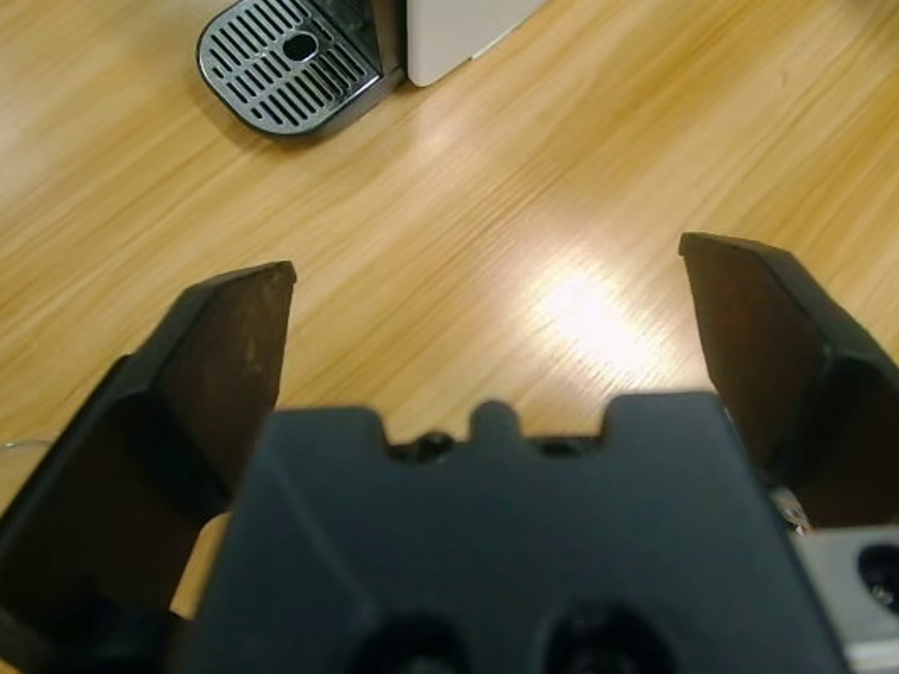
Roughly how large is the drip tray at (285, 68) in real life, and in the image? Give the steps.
Actual span ≈ 8.4 cm
Opposite edges: (227, 9), (332, 119)
Apparent span = √((332 − 227)² + (119 − 9)²) = 152 px
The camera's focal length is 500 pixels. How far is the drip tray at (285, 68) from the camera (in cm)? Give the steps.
Distance from the camera = focal length × actual span ÷ apparent span = 500 × 8.4 ÷ 152 = 27.6 cm
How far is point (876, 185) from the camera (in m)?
0.358
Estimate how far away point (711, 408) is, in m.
0.056
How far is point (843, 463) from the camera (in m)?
0.077
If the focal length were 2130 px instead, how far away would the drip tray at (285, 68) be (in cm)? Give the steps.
Distance from the camera = focal length × actual span ÷ apparent span = 2130 × 8.4 ÷ 152 = 117.7 cm
